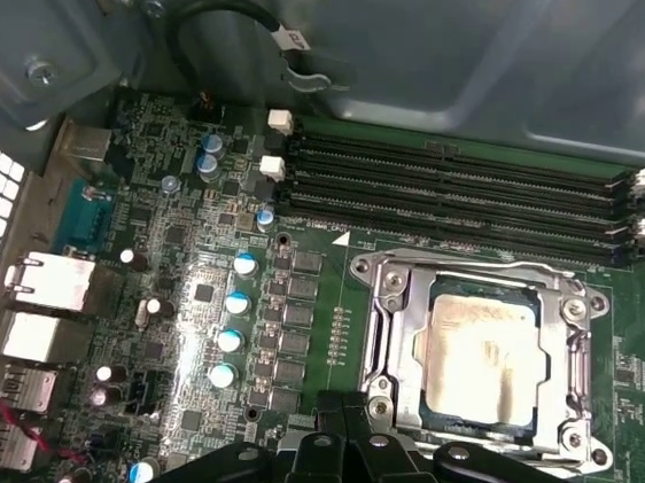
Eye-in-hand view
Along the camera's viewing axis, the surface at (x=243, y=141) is 191 mm out.
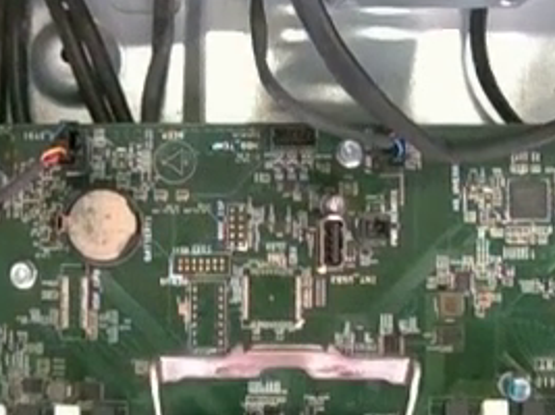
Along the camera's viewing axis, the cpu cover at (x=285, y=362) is 231 mm out.
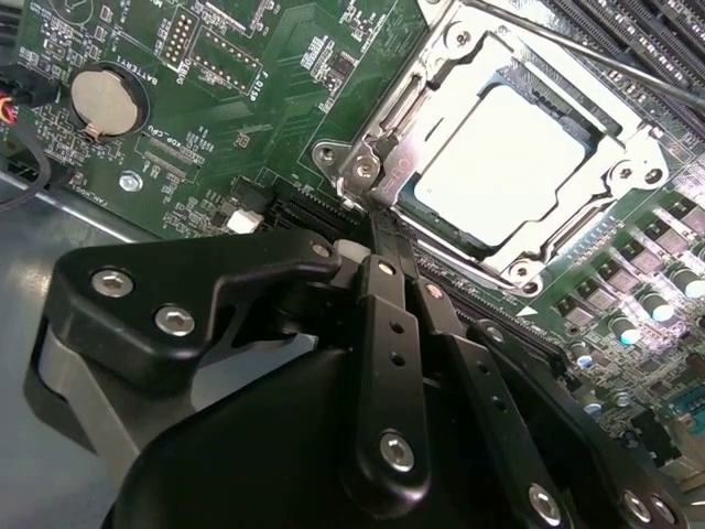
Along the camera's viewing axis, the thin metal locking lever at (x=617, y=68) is 127 mm out.
